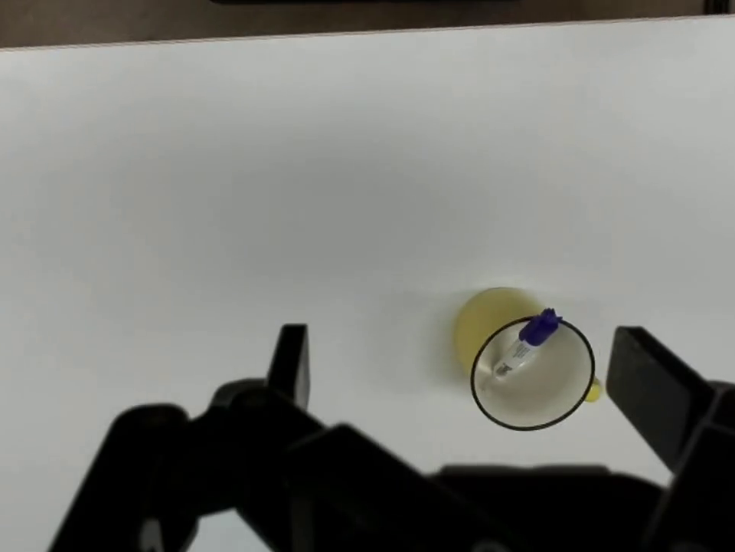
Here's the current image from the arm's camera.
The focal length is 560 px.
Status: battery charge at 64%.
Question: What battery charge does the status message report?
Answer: The status message reports a battery charge of 64%.

Question: Need depth of the point at column 521, row 26 from the camera.
Answer: ~43.6cm

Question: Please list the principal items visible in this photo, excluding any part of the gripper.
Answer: Mug, marker, white tabletop

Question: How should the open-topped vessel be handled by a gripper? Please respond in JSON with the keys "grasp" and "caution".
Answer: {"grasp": "Grip the outer sides gently and keep the vessel upright.", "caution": "Avoid tilting it, as the item inside may fall out."}

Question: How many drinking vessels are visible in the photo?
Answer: One

